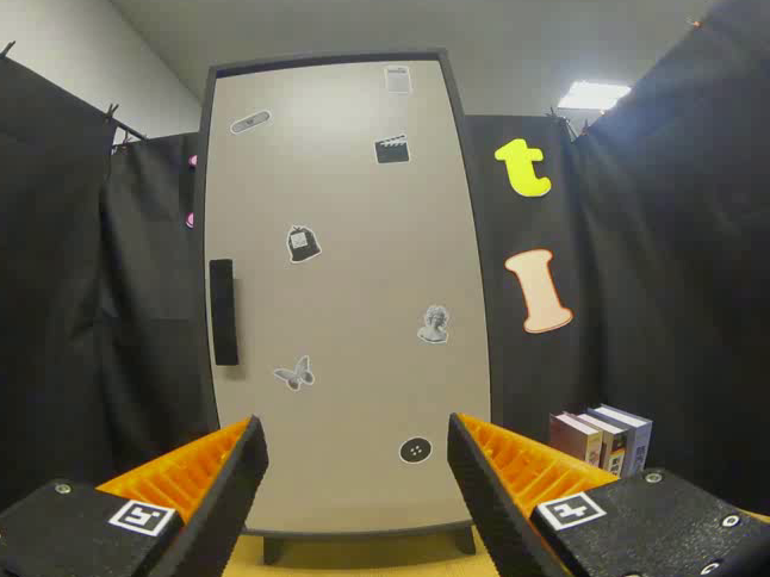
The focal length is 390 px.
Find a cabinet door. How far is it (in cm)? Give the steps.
Pixel: (351, 289)
Edge pixels: (211, 315), (483, 295)
Size in the image = √((483 − 211)² + (315 − 295)²) = 273 px
True size ≈ 32.8 cm
Depth = focal length × true size ÷ size in the image = 390 × 32.8 ÷ 273 = 46.9 cm
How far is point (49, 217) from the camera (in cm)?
85.9
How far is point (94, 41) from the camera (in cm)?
126.8
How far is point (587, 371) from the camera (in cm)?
101.6
